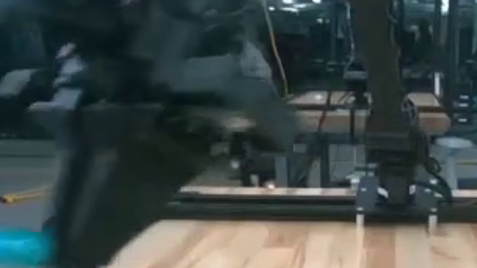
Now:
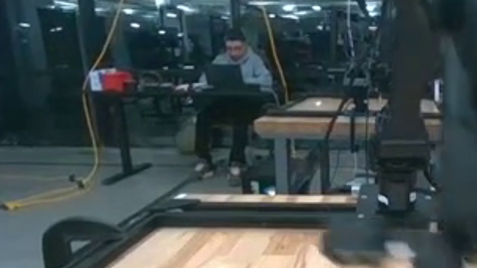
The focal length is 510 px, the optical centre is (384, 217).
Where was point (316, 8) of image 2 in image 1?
[315, 1]
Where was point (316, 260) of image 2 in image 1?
[315, 253]
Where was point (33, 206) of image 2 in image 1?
[33, 198]
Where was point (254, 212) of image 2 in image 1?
[253, 204]
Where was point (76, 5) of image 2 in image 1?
out of view
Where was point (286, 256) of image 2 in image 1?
[285, 249]
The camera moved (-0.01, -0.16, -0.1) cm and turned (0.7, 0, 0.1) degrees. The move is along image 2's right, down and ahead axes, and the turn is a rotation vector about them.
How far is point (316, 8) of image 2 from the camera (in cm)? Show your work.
In image 1: (315, 1)
Lens distortion: small
Without the rotation = (315, 1) rotated by (-0.7, 0, -0.1) degrees = (315, 8)
Disparity in x = 315 - 316 = -1 px, too small to triangulate
Depth by eye: about 400.8 cm
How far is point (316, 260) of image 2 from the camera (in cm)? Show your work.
In image 1: (315, 253)
Lens distortion: small
Without the rotation = (315, 253) rotated by (-0.7, 0, -0.1) degrees = (315, 259)
Disparity in x = 315 - 316 = -1 px, too small to triangulate
Depth by eye: about 64.4 cm
